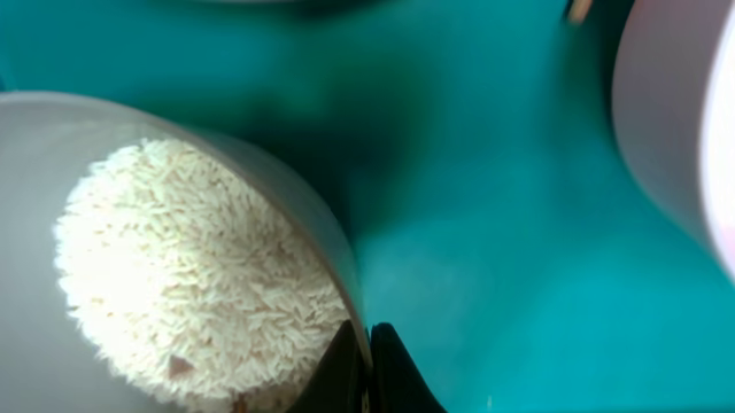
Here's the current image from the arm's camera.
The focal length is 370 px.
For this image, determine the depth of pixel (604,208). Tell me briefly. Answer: Looks like 12.2 cm.
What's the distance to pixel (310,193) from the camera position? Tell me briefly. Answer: 11.8 cm from the camera.
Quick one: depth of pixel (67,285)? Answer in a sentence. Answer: It's about 11.5 cm away.
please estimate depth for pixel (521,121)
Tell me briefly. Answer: About 11.4 cm from the camera.
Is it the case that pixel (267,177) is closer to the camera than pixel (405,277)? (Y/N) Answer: Y
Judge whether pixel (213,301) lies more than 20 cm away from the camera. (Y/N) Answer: N
